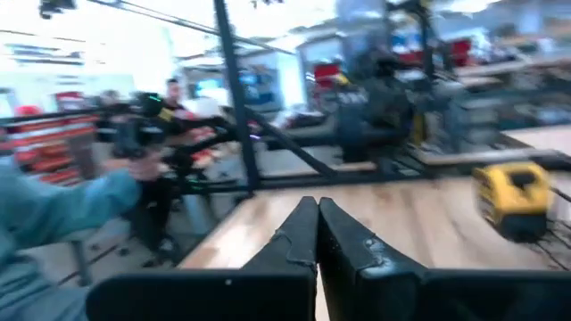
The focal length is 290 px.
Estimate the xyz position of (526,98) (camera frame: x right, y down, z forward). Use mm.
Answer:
(1984, -530, 2389)

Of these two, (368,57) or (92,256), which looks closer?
(368,57)

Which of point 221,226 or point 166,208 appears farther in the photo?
point 166,208

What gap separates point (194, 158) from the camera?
891 mm

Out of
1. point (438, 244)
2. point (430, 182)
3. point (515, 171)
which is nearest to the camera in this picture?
point (515, 171)

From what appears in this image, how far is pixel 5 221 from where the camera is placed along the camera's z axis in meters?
0.495

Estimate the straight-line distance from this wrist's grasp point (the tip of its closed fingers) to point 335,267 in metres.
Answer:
0.036

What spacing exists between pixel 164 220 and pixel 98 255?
1.892 feet

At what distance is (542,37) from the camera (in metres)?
2.092

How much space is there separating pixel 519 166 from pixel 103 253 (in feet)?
9.092

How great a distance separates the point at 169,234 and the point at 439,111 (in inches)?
85.64

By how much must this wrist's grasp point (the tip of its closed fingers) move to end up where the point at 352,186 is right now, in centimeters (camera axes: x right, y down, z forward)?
(14.9, 4.3, 61.5)

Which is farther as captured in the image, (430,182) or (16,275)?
(430,182)

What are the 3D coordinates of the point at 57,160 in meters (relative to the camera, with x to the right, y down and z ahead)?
(-1.798, -0.008, 2.223)

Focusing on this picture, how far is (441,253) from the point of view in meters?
0.417

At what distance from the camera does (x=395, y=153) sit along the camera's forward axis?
2.336ft

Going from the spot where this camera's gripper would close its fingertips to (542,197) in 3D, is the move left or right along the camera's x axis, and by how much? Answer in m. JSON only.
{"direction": "right", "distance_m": 0.257}

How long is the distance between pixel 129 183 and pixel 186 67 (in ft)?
10.954

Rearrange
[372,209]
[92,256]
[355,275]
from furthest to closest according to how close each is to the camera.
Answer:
[92,256] → [372,209] → [355,275]

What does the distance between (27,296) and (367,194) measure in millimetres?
642

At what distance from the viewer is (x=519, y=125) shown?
241.9cm

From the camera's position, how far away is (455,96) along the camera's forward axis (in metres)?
0.946

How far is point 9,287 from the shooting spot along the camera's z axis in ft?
1.430

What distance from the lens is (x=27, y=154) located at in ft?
6.996

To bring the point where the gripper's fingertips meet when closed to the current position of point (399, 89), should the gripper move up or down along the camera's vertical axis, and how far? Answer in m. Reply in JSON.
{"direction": "up", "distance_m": 0.152}

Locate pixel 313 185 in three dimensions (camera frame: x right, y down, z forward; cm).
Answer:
(6.5, 6.3, 77.1)

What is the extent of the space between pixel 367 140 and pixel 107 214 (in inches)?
23.40
